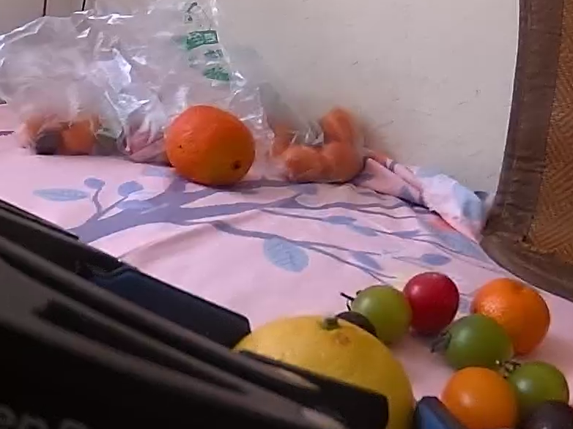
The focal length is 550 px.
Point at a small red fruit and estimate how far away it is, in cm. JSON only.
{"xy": [433, 296], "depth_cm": 26.1}
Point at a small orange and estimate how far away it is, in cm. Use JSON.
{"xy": [209, 147], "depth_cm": 40.7}
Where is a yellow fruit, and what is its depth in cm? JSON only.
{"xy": [344, 352], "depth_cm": 15.3}
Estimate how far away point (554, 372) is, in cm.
20.8
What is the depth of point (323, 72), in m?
0.53
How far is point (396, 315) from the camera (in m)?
0.25
